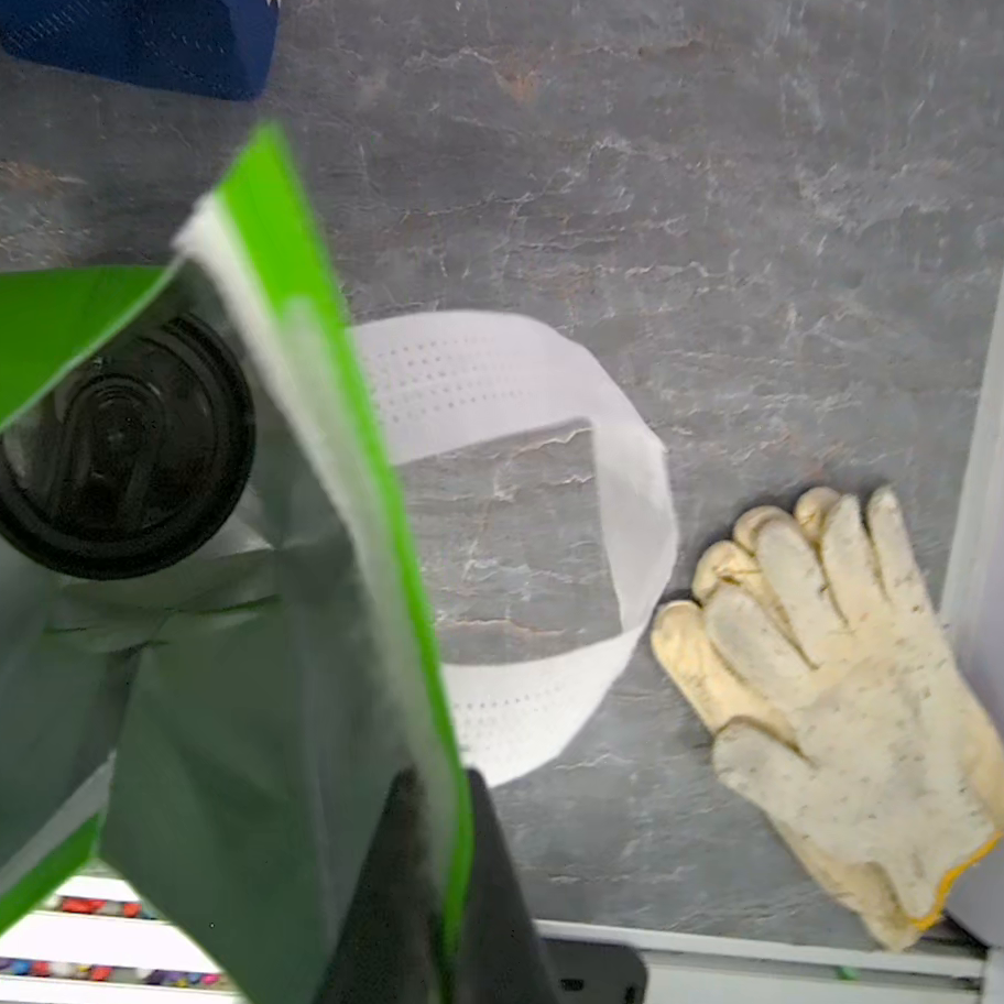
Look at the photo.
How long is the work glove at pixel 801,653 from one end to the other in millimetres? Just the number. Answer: 256
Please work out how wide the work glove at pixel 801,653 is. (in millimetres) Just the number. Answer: 151
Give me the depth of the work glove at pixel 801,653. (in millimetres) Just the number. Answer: 404
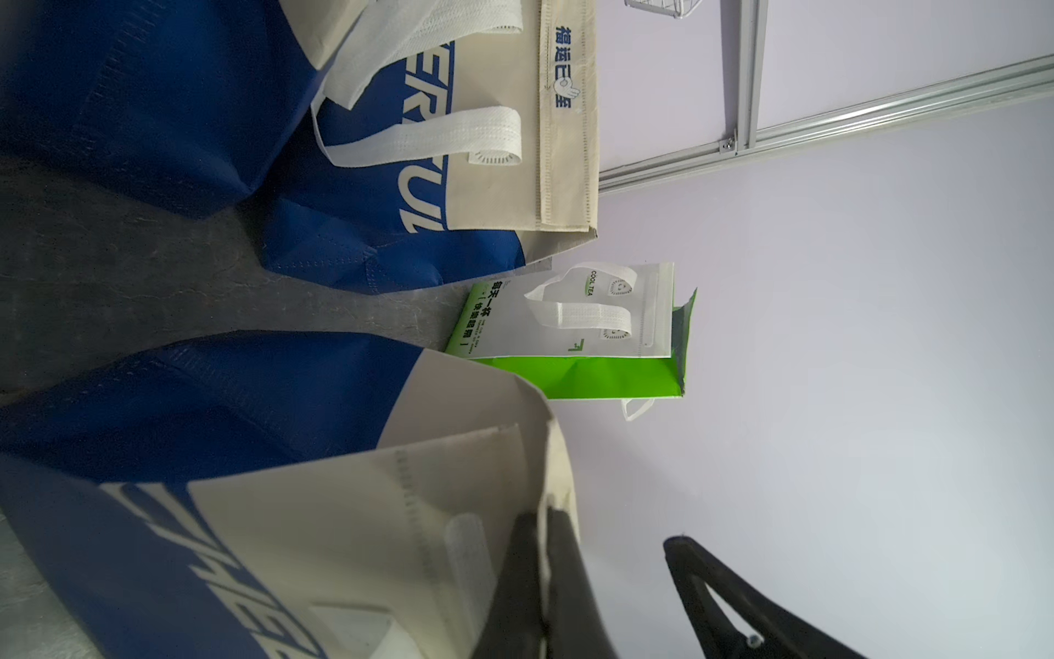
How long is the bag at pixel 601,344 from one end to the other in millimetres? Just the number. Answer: 269
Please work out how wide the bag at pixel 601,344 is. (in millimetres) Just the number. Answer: 149
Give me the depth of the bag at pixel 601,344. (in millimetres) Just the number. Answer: 372
